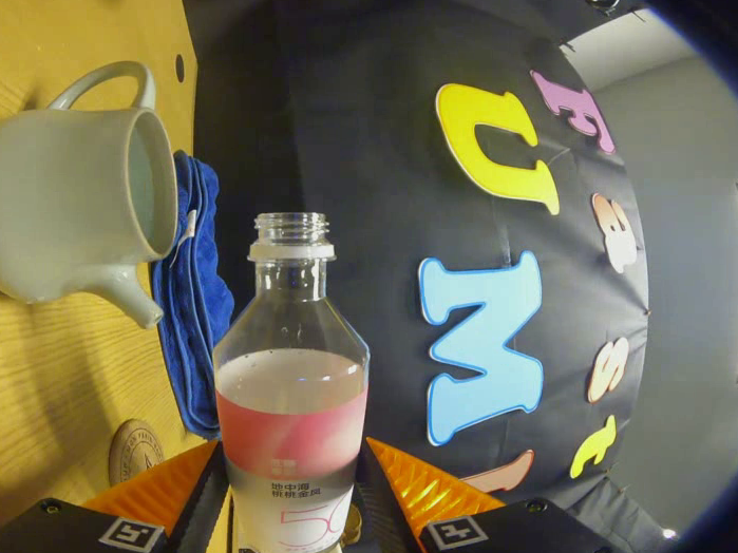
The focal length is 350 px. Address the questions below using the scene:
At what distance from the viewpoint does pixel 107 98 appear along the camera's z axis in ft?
0.558

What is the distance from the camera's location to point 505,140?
685 mm

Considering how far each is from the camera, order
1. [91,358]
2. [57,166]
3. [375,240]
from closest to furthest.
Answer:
[57,166] < [91,358] < [375,240]

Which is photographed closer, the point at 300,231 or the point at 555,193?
the point at 300,231

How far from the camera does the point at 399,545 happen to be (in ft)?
0.211

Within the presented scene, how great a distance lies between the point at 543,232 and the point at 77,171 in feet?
2.626

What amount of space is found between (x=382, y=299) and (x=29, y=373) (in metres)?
0.498

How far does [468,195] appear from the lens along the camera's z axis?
0.632 meters

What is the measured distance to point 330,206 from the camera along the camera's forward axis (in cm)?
53.9

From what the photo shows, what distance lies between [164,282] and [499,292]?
0.573 m

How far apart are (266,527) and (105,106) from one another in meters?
0.321

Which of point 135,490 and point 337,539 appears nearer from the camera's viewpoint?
point 135,490

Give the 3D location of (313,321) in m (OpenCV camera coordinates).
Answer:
(-0.017, 0.016, 0.105)

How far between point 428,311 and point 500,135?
0.495m

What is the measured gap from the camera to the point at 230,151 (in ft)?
1.630

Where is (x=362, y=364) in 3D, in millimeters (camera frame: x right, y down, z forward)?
(-1, 33, 110)

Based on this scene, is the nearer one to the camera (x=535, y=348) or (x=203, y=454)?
(x=203, y=454)

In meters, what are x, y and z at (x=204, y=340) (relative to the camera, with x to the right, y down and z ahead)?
(-0.144, 0.064, 0.269)

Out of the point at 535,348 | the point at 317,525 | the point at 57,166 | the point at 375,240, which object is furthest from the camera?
the point at 535,348

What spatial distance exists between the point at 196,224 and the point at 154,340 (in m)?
0.132

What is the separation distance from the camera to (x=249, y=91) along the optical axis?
520 mm

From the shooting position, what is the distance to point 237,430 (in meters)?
0.094

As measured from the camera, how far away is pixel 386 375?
0.539 meters
